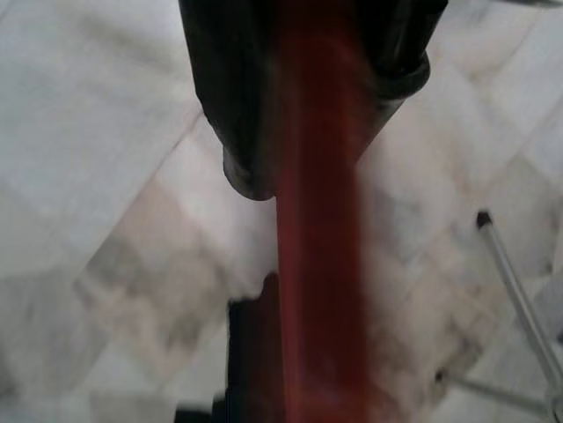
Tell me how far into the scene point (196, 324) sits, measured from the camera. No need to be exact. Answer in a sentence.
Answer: The photo places point (196, 324) at a depth of 75 cm.
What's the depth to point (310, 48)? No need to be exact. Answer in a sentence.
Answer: The range from the camera to point (310, 48) is 7 cm.
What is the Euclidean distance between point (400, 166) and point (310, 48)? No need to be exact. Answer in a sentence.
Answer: Point (400, 166) and point (310, 48) sit about 65 cm from each other.
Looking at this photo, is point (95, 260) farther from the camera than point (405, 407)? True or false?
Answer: False
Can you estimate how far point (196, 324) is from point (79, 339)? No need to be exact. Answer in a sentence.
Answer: The straight-line distance between point (79, 339) and point (196, 324) is 25 cm.
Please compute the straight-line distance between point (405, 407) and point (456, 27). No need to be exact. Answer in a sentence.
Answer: Between point (405, 407) and point (456, 27), the distance is 88 cm.
